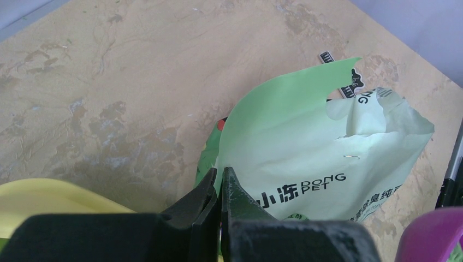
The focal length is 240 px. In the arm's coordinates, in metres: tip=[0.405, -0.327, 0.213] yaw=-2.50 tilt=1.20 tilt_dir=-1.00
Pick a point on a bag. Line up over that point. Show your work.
Bag: at (295, 142)
Spot straight below the gripper: (201, 199)
Error right in the image ≈ 0.046 m
Error up in the image ≈ 0.020 m
Image right, in the arm's axes = (cos(yaw), sin(yaw)) = (cos(-2.50), sin(-2.50)) = (-0.801, -0.598)
Image up, in the arm's axes = (-sin(yaw), cos(yaw)) = (0.598, -0.801)
Move = error right × image right + error up × image up = 0.046 × (-0.801, -0.598) + 0.020 × (0.598, -0.801) = (-0.025, -0.044) m
New position = tip + move = (0.405, -0.327) + (-0.025, -0.044) = (0.380, -0.371) m
Length of the move = √((-0.025)² + (-0.044)²) = 0.051 m
Lined up already (within 0.02 m)? 0.051 ≥ 0.02, so no
